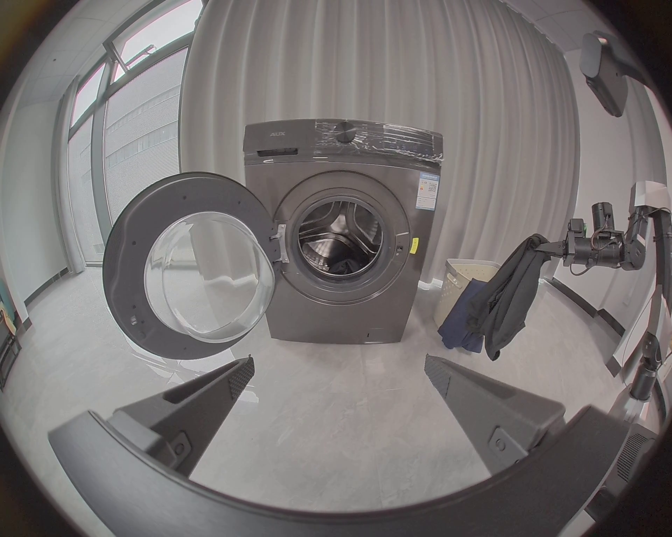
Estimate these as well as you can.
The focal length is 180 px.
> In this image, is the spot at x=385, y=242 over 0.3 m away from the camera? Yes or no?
yes
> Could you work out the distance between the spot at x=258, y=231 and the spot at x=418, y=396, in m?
0.772 m
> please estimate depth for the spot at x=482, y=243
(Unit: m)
1.130 m
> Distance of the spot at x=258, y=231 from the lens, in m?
0.458 m
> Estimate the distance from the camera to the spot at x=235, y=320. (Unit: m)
0.436 m
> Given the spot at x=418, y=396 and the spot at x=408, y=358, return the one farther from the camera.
the spot at x=408, y=358
